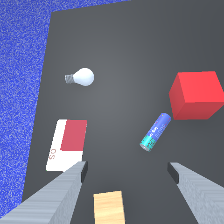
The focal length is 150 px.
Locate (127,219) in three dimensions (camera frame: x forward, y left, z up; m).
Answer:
(0.188, -0.019, -0.137)

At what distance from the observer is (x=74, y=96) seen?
288 mm

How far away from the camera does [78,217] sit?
0.19 m

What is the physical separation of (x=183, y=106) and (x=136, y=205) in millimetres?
151

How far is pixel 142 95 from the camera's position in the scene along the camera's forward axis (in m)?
0.28

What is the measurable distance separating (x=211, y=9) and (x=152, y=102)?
1.123 feet

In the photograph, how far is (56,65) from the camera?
1.093ft

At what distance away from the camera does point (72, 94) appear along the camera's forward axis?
0.29 m

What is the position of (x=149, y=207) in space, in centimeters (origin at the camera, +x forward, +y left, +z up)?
(19.2, -4.9, -12.5)

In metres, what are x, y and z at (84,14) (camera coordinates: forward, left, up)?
(0.427, 0.080, 0.285)

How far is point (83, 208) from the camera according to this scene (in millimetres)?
198

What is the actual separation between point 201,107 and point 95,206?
0.19m

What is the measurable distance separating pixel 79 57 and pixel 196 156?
30.5 cm

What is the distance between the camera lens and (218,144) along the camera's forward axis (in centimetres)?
22.3

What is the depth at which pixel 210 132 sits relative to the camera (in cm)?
23.3

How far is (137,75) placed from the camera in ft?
0.99
